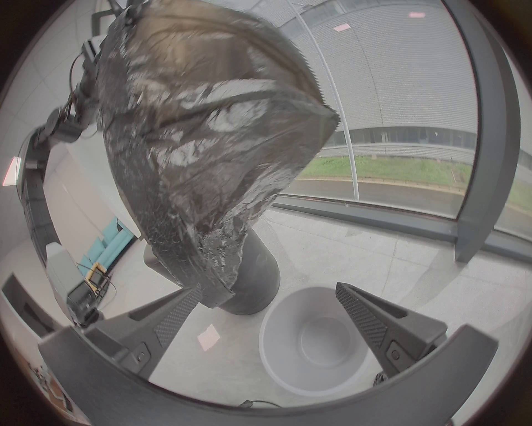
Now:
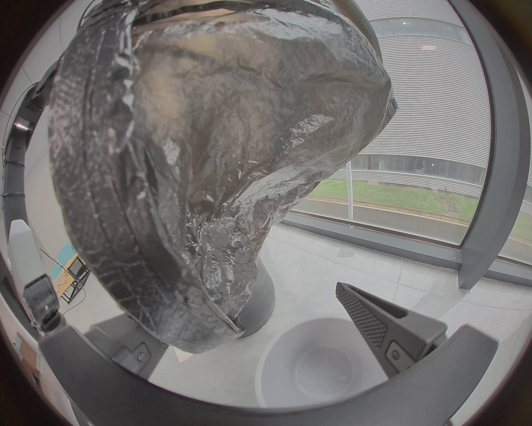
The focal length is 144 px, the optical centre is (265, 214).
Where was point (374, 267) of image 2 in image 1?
[370, 243]
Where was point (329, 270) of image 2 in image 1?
[327, 248]
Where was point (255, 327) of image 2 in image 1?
[263, 302]
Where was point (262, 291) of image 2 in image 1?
[265, 269]
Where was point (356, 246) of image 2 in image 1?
[352, 224]
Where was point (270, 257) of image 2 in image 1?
[274, 240]
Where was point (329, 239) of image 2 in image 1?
[327, 218]
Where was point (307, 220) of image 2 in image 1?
[306, 203]
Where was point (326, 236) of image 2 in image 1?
[324, 216]
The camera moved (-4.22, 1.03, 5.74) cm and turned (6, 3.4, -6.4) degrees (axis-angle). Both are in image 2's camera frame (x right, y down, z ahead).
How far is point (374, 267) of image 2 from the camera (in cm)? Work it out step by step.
Same point in image 1: (370, 243)
Lens distortion: too large to triangulate
Depth: about 46.6 cm
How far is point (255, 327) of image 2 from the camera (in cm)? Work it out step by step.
Same point in image 1: (263, 302)
Lens distortion: too large to triangulate
Depth: about 39.5 cm
